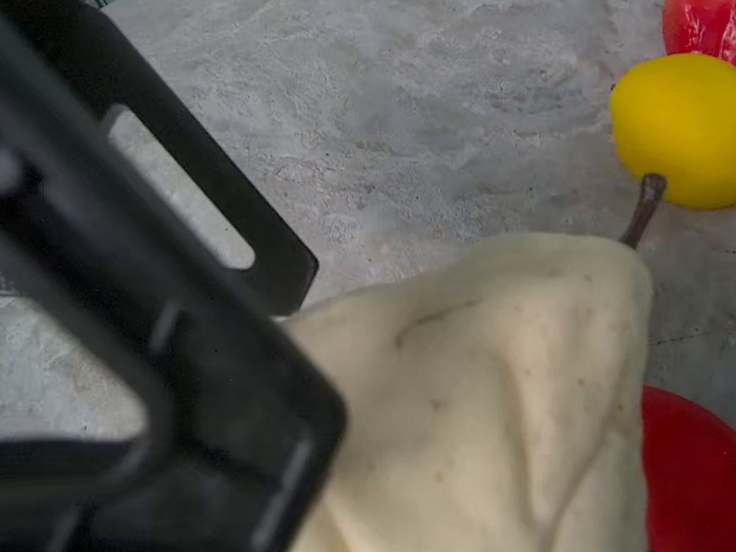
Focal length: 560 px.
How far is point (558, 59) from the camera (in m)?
0.38
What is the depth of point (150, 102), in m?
0.13
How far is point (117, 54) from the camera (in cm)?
12.8
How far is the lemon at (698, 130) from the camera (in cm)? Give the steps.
Real size ~ 7.6 cm
Edges: (675, 54), (721, 206)
Size in pixels = sqrt((721 - 675)**2 + (206 - 54)**2) = 159 px
Distance from the camera = focal length * real size / size in pixels = 560 * 7.6 / 159 = 26.8 cm
